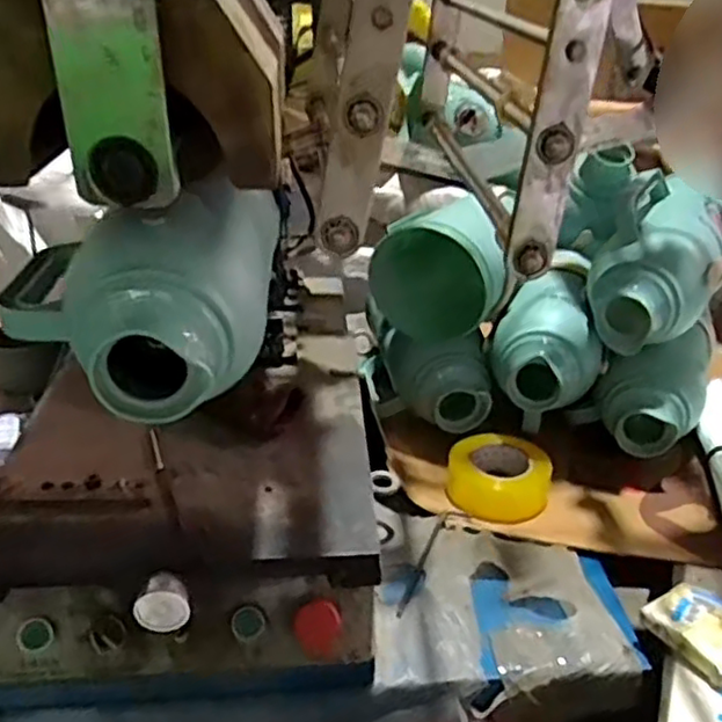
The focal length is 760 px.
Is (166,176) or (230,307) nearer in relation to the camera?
(166,176)

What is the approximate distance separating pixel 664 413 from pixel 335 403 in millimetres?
420

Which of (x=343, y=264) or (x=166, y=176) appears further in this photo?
(x=343, y=264)

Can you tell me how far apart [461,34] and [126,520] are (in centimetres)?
58.3

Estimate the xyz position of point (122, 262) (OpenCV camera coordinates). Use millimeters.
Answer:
(-169, -69, 558)

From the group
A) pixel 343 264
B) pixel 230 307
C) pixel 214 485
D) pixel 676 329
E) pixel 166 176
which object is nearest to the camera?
pixel 166 176

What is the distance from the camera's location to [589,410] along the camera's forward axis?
104.9 centimetres

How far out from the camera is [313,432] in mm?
805

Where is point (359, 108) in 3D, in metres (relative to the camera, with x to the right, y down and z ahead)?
(0.000, -0.137, 0.423)

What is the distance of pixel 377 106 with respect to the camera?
428 mm

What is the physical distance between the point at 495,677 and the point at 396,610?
0.126 metres

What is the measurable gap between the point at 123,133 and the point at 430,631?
548 millimetres

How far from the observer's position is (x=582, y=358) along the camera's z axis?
37.71 inches

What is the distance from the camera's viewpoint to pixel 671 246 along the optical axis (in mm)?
912

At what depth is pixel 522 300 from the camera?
102.3 cm

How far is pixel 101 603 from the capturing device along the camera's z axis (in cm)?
67.4

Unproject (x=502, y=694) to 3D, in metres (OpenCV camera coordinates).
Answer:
(0.137, 0.325, 0.710)

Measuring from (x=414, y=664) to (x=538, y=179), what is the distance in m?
0.492

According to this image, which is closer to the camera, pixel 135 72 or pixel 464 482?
pixel 135 72

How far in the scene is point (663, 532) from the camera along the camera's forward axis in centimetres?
89.7

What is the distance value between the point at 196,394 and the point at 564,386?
552 mm

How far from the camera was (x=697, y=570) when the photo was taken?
2.705 feet

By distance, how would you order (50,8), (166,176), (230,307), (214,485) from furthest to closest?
(214,485) > (230,307) > (166,176) > (50,8)
